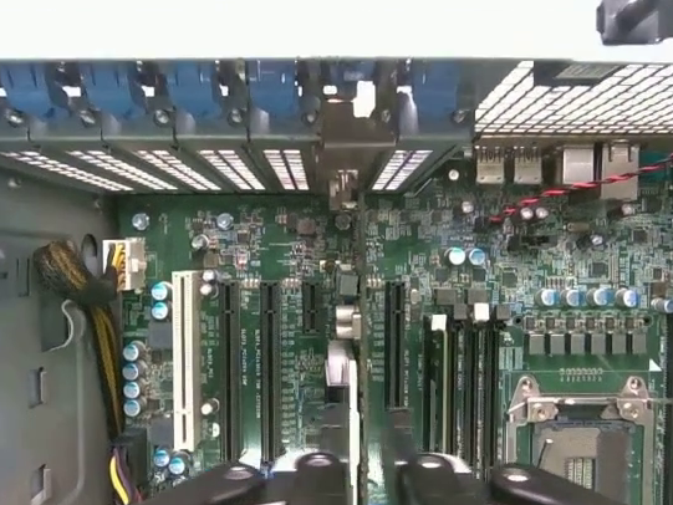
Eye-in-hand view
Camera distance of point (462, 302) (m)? Its depth is about 0.239m.
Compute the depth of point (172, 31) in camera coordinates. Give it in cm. The depth is 9.3cm.
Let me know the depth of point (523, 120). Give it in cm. It's 18.9cm away.
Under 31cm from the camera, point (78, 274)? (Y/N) Y
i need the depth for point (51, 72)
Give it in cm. I'd estimate 12.2cm.
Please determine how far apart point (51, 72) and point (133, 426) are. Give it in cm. Best guess: 17.5cm.
